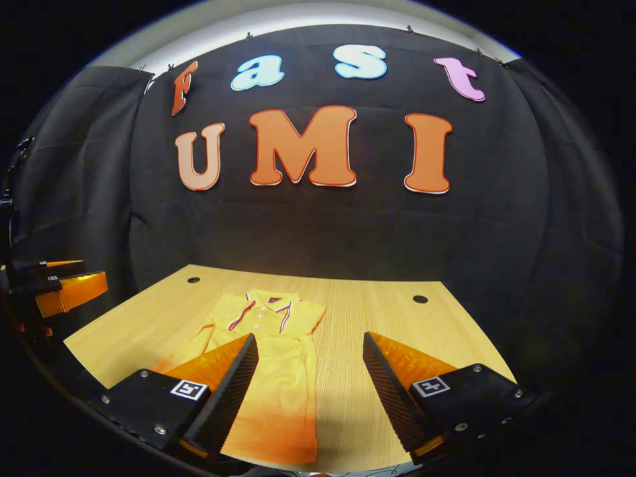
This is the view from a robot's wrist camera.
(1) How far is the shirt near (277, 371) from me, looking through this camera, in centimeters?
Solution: Approximately 30.4cm
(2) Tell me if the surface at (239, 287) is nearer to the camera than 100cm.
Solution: Yes
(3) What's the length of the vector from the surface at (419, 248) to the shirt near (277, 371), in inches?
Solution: Approximately 23.8in
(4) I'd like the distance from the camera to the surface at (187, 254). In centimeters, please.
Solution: Approximately 82.1cm
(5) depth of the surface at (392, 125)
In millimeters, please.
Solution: Approximately 546mm
